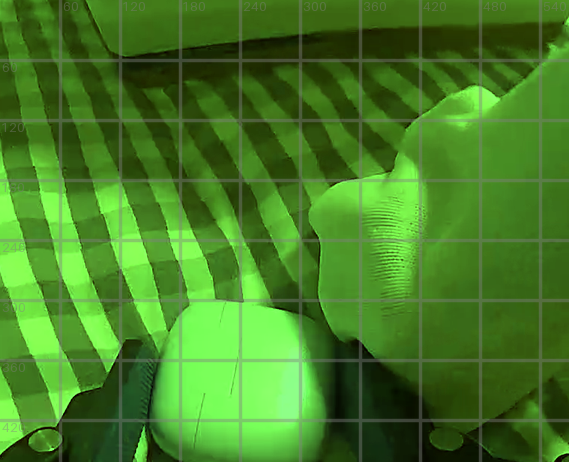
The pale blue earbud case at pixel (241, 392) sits 4.1 inches from the camera.
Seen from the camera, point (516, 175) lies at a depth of 2.9 inches.
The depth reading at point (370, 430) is 3.4 inches.
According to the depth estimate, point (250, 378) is 4.1 inches from the camera.
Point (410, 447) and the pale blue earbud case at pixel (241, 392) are 1.7 inches apart.
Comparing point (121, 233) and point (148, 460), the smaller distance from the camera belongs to point (148, 460).
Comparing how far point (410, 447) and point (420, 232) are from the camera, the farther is point (420, 232).
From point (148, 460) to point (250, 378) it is 1.4 inches.
